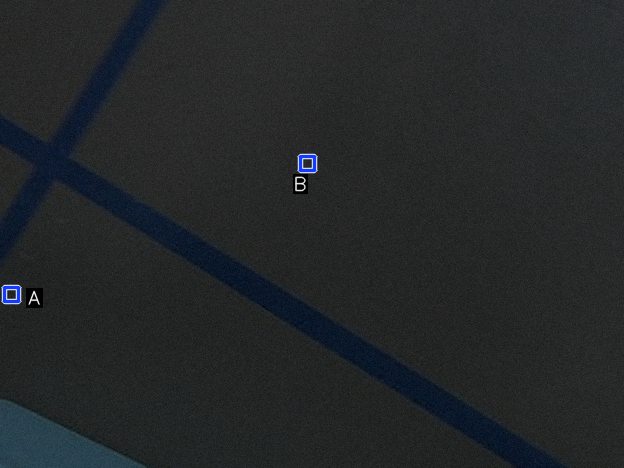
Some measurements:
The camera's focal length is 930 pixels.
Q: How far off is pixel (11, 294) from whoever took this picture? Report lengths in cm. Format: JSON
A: {"result_cm": 36.5}
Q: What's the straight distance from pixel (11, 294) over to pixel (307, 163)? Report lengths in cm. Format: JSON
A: {"result_cm": 12.7}
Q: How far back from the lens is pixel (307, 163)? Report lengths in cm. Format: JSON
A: {"result_cm": 36.0}
